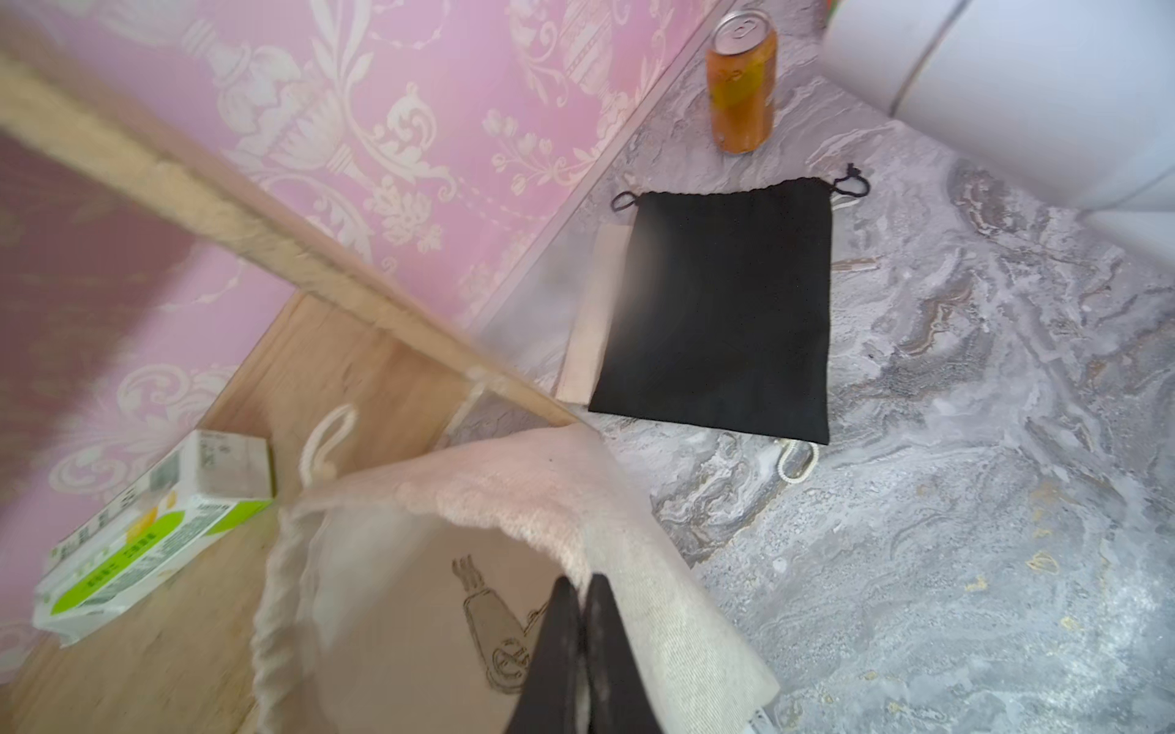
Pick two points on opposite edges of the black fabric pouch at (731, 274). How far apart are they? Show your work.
Physical size: about 24.0 cm
Opposite edges: (708, 427), (744, 191)
Size in the image = sqrt((744 - 708)^2 + (427 - 191)^2) = 239 px
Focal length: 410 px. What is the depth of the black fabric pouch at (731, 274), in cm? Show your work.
Distance from the camera = focal length * physical size / size in the image = 410 * 24.0 / 239 = 41.2 cm
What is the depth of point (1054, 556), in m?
0.282
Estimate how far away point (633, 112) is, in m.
0.555
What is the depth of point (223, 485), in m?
0.236
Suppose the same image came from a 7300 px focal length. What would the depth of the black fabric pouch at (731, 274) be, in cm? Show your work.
Distance from the camera = focal length * physical size / size in the image = 7300 * 24.0 / 239 = 733.1 cm
